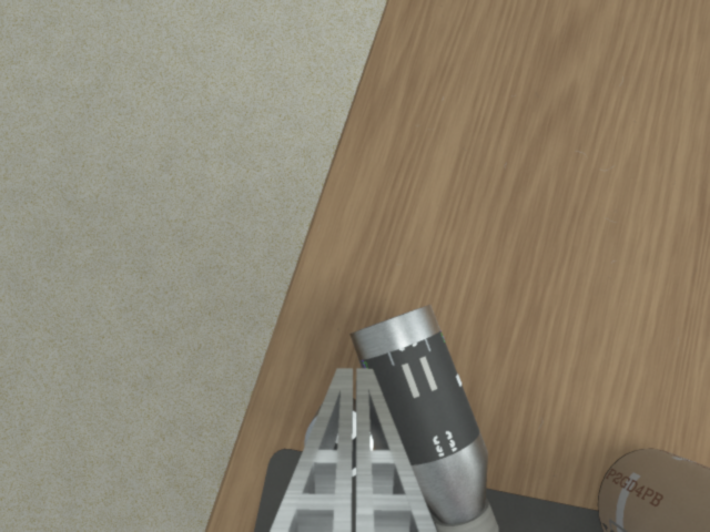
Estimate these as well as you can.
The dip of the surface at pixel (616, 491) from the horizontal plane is 90°.
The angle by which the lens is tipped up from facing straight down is 9°.
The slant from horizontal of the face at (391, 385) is 33°.
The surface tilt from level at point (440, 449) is 3°.
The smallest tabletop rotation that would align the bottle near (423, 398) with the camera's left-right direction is 70°.
